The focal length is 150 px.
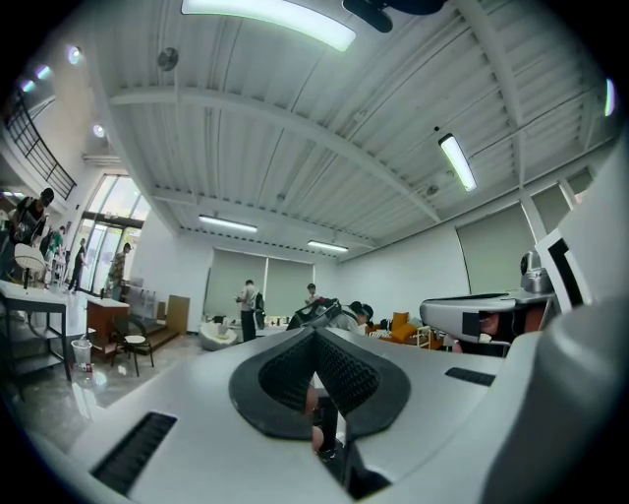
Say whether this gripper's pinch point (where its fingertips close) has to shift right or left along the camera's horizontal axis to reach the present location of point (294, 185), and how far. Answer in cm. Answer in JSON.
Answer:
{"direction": "left", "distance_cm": 33.1}

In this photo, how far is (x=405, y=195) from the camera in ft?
6.636

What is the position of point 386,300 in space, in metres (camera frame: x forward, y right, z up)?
(3.754, 1.994, -1.327)

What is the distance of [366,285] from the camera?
14.683ft

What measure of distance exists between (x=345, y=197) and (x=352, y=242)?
5.339ft

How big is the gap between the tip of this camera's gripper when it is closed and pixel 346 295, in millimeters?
5350

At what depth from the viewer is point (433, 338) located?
6.608 ft

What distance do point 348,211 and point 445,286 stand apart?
2.678 metres

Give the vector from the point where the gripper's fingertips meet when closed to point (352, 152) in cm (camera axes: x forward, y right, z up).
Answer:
(133.7, 41.6, 117.9)

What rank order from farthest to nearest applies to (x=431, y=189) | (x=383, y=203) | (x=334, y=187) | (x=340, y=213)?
(x=340, y=213) → (x=383, y=203) → (x=334, y=187) → (x=431, y=189)

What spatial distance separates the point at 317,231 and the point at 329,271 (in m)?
2.603

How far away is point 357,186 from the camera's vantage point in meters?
2.232

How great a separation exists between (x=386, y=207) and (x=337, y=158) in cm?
148.2

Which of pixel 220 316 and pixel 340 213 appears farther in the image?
pixel 220 316

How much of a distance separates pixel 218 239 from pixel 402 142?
4869 mm

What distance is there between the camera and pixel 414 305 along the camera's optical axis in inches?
120.67

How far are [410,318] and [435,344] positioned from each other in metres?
1.063

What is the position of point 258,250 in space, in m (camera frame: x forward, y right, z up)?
(4.595, -1.781, 0.069)

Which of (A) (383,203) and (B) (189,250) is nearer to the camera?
(A) (383,203)

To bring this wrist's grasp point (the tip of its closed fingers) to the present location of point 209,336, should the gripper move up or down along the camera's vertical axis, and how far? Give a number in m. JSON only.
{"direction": "down", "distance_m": 1.741}

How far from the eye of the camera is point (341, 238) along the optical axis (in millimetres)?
3750

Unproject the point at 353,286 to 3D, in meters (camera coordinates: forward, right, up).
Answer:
(4.932, 1.335, -1.179)

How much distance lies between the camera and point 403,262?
355.5cm

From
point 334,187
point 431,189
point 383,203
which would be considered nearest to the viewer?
point 431,189

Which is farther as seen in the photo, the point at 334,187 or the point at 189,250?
the point at 189,250

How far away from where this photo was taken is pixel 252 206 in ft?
9.105

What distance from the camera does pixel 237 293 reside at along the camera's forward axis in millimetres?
4109
